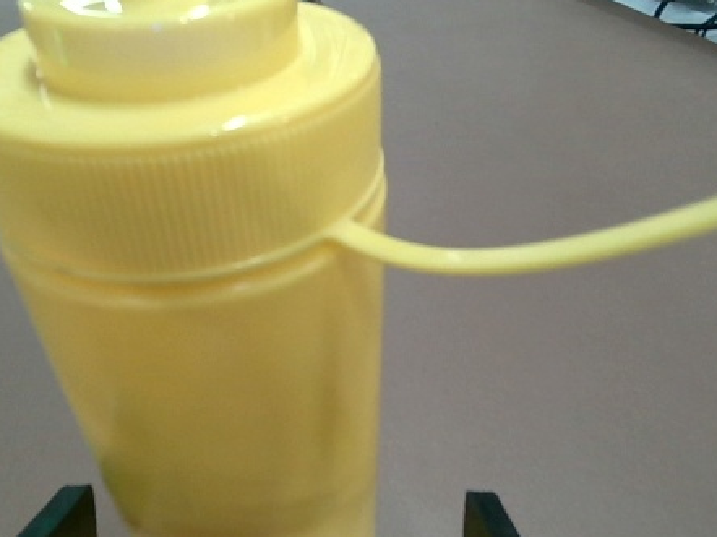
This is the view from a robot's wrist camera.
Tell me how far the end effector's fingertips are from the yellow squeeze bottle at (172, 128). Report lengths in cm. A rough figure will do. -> About 12 centimeters.
